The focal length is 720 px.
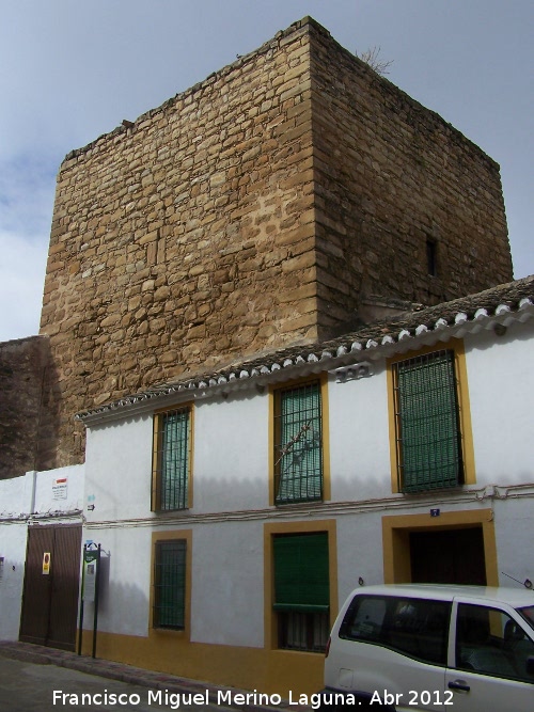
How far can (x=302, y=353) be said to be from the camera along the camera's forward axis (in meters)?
7.82

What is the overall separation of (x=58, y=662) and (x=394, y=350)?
20.1ft

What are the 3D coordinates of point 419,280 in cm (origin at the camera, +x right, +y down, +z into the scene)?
(249, -124, 1181)

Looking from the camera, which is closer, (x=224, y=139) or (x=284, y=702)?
(x=284, y=702)

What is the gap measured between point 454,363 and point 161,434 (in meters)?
4.44

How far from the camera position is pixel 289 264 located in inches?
401

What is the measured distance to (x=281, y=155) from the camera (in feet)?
35.4

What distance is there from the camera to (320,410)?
791cm

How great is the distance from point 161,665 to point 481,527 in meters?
4.40

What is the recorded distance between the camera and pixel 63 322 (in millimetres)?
13602

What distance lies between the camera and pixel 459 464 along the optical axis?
656cm

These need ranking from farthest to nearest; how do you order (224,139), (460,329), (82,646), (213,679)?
(224,139) → (82,646) → (213,679) → (460,329)

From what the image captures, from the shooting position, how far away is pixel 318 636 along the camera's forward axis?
7449 mm

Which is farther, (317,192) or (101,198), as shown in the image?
(101,198)

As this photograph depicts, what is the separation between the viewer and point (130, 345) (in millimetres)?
12234

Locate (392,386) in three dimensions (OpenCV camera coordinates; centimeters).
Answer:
(127, 31, 729)

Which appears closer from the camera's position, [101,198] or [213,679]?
[213,679]

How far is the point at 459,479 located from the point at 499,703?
2.51m

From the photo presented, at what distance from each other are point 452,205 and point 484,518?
26.8 feet

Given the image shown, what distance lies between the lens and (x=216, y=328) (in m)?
11.0

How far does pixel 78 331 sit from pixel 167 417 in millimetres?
4275

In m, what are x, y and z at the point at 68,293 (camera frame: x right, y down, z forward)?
(-3.75, -1.19, 13.68)

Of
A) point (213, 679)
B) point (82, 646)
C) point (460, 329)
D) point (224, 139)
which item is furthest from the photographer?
point (224, 139)
